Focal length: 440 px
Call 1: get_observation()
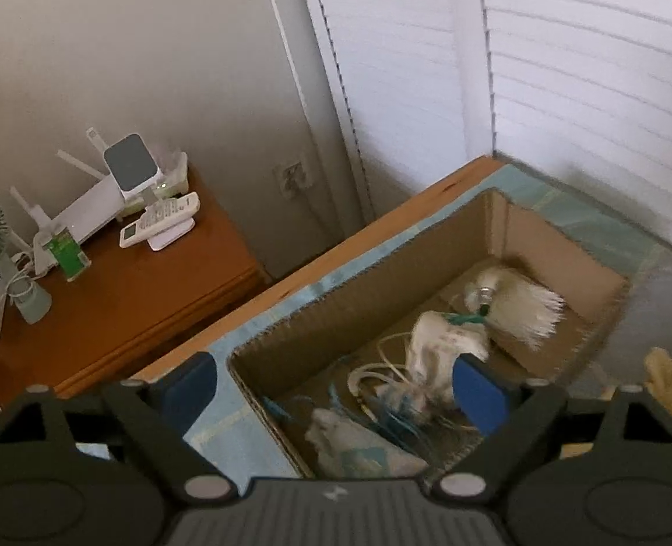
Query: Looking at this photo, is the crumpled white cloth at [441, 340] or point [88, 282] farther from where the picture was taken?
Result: Point [88, 282]
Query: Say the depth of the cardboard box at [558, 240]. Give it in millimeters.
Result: 270 millimeters
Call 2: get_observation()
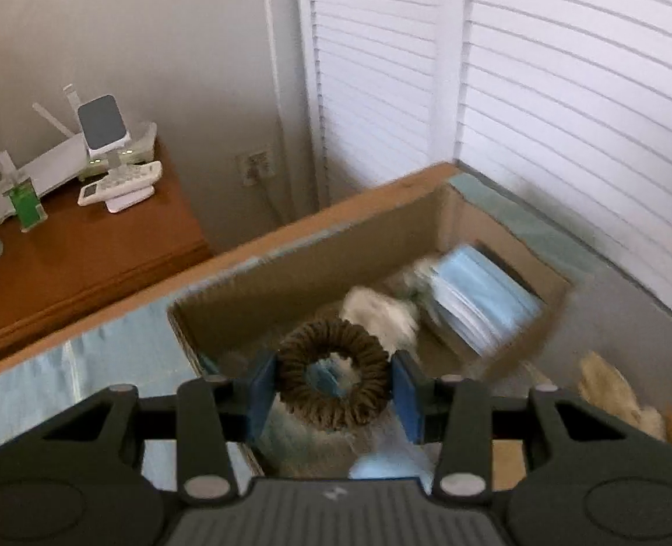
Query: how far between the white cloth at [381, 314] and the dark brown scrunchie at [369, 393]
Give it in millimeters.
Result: 140 millimeters
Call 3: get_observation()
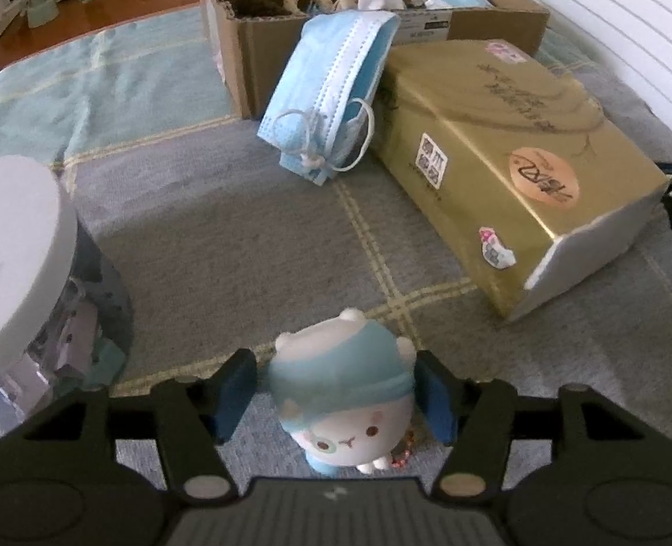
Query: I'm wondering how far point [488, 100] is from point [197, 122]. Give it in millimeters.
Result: 174 millimeters
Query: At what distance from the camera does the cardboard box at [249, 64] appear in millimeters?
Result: 214 millimeters
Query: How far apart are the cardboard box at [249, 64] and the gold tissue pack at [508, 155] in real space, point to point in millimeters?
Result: 147 millimeters
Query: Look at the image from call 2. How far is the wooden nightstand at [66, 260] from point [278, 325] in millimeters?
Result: 362 millimeters
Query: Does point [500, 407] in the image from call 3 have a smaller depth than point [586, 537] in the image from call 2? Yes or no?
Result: No
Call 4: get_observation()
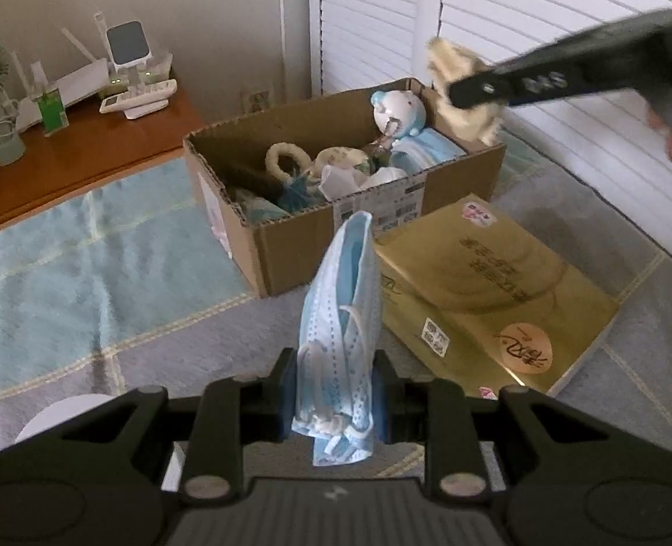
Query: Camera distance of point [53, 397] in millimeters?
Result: 242 millimeters
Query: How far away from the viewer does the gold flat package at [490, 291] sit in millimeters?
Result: 225 millimeters
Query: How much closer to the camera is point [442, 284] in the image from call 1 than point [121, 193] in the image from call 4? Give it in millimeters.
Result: 52 millimeters
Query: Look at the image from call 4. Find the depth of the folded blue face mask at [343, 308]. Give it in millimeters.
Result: 136 millimeters
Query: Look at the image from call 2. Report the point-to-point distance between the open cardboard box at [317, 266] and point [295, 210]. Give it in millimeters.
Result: 793 millimeters
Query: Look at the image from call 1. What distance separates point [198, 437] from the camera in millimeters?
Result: 303 millimeters
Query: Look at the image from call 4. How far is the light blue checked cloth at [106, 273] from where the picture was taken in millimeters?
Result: 318 millimeters
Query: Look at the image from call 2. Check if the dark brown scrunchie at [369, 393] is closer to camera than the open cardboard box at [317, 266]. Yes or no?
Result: Yes
